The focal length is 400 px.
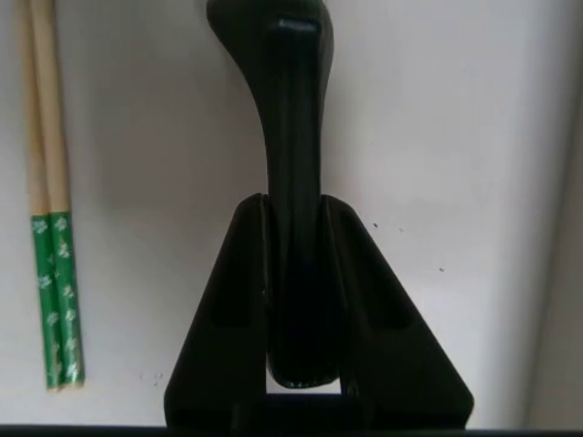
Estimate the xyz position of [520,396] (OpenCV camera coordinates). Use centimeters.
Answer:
(11.7, 9.2, 21.1)

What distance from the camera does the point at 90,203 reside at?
6.44 inches

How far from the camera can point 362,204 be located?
0.18 metres

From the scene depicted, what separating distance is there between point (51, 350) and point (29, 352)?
0.063 feet

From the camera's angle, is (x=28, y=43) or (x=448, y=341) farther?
(x=448, y=341)

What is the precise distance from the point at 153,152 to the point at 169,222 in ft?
0.10

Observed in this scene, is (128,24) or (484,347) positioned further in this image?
(484,347)

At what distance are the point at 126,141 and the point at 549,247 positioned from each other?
0.20 meters

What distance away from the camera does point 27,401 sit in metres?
0.17

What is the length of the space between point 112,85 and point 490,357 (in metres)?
0.22

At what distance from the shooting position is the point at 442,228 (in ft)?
0.63

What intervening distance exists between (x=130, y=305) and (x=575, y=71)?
0.23 m

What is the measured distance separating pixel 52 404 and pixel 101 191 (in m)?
0.10

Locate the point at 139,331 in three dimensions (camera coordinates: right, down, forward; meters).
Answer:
(-0.070, 0.052, 0.177)

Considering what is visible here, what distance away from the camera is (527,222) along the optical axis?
0.655ft

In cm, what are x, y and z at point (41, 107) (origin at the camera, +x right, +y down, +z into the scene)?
(-9.7, -4.3, 14.6)

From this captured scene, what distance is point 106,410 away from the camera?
0.582 ft

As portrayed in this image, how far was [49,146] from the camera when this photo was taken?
149mm

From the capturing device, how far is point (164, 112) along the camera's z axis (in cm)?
15.8

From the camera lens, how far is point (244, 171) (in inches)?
6.61
